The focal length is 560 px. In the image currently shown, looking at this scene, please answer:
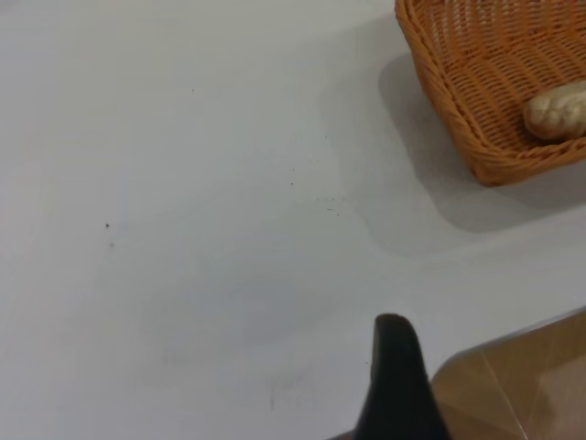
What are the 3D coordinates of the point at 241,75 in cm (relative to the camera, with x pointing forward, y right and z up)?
(56.3, -5.9, 15.1)

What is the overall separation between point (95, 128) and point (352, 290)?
0.967 ft

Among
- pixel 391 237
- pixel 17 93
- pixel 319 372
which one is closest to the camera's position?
pixel 319 372

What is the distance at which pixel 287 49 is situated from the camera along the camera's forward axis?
1.887 feet

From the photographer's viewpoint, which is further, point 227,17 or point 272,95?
point 227,17

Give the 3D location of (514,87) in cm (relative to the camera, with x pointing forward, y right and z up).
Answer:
(51.7, 19.6, 12.7)

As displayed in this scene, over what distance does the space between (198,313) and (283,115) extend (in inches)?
8.18

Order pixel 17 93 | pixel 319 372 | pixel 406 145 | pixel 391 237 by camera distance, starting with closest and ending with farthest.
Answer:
pixel 319 372 → pixel 391 237 → pixel 406 145 → pixel 17 93

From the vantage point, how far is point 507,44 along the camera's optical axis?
21.18 inches

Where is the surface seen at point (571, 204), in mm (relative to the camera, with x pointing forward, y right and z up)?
(475, 228, 18)

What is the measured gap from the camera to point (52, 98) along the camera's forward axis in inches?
22.22

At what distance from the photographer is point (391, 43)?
1.871ft

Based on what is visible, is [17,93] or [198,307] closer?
[198,307]

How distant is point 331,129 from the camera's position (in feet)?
1.73

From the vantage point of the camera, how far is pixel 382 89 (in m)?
0.54

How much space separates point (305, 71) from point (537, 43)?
223mm

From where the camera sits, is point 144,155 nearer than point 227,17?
Yes

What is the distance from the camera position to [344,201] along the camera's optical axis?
490 mm

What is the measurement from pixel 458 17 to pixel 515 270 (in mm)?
231

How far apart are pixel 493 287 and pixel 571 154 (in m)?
0.12

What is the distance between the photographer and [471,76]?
0.53 m

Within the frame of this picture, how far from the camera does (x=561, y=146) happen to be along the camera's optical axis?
393 millimetres

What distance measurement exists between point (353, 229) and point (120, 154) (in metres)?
0.23
